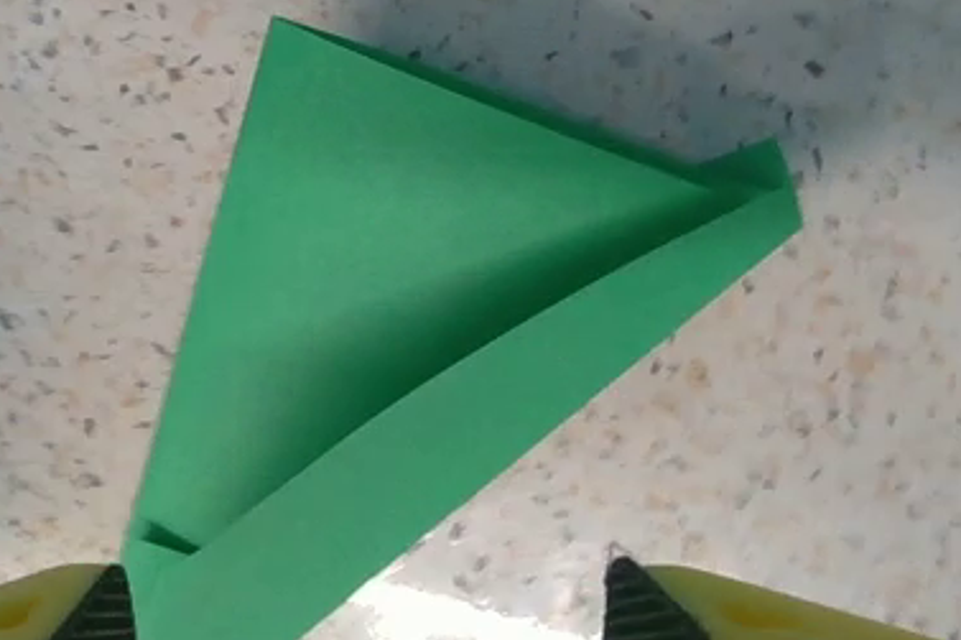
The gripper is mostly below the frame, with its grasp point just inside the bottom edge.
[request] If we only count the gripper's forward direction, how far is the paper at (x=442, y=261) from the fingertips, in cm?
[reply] 6.7 cm in the pointing direction.
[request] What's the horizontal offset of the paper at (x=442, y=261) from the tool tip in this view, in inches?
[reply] Roughly 0.4 in right.
